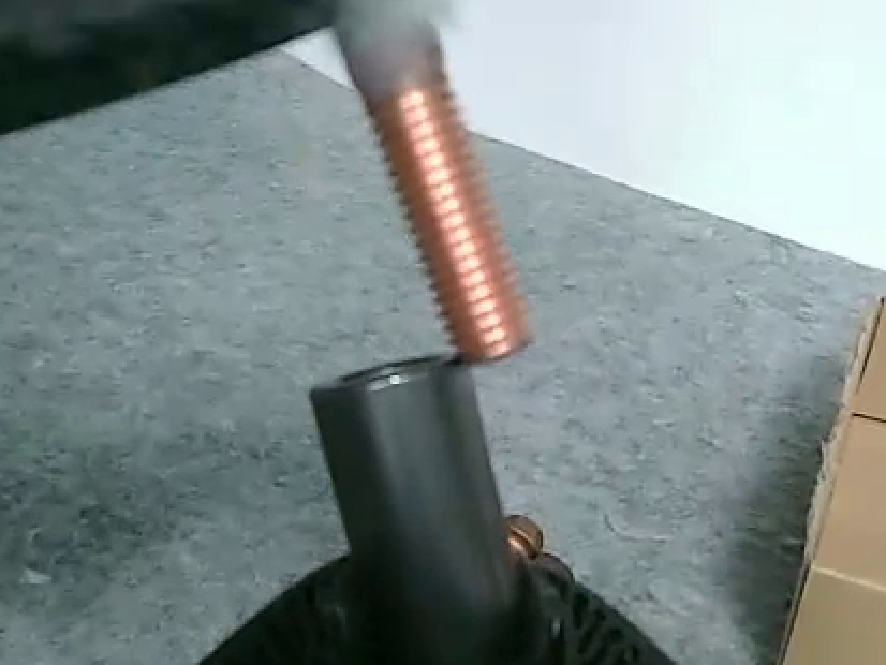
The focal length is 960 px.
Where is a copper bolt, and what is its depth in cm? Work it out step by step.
Location: (417, 121)
Edge pixels: (402, 73), (497, 358)
Span in pixels = √((497 − 402)² + (358 − 73)²) = 300 px
Physical span ≈ 3.1 cm
Depth = focal length × physical span ÷ span in pixels = 960 × 3.1 ÷ 300 = 9.9 cm
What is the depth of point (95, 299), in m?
0.428
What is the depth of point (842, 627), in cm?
23.8
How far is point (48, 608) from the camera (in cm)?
28.0
